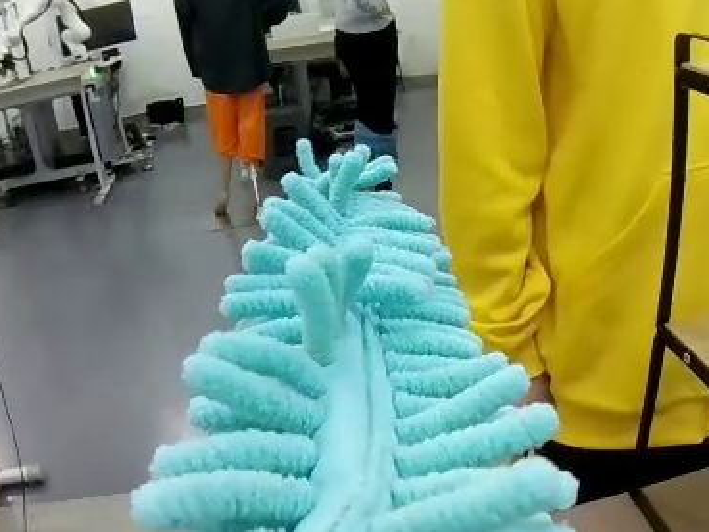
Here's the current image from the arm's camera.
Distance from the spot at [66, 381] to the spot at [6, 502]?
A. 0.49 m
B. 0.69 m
B
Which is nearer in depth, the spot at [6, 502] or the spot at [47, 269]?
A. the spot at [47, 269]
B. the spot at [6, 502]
B
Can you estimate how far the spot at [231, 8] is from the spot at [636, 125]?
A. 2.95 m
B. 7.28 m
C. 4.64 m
A
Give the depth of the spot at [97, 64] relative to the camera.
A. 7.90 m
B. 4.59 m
B
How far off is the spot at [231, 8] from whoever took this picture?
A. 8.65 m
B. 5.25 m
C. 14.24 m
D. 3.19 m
D
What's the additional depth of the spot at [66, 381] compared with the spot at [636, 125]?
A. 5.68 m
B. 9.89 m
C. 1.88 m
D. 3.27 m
C
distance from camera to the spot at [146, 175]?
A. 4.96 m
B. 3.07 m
A
